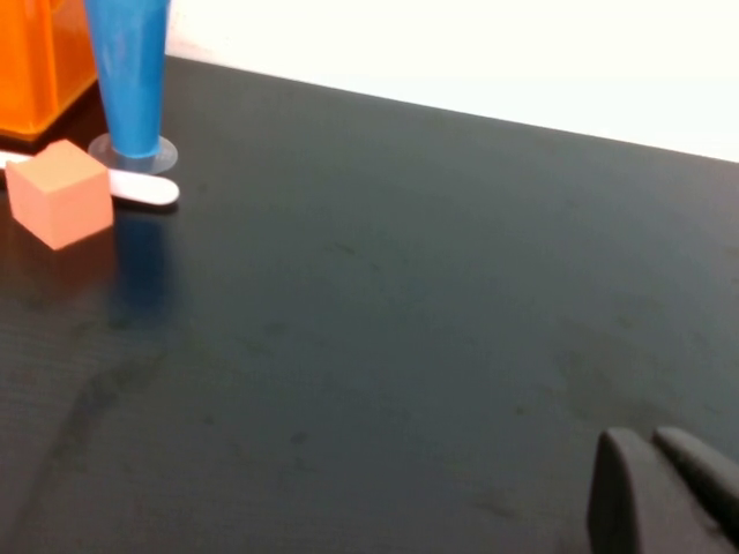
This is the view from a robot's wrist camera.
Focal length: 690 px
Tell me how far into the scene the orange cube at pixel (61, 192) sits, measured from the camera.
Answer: Approx. 0.256 m
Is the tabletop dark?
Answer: Yes, it is.
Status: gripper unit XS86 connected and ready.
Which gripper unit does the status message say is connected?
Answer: The connected gripper unit is XS86.
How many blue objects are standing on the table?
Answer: Just one.
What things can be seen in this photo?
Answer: A small salmon-orange cube, a blue object with a clear round base, a white rounded-end strip, part of an orange container-like object and the gripper's dark fingertips are in view on or above a dark table.
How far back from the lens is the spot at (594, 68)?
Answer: Approx. 0.410 m
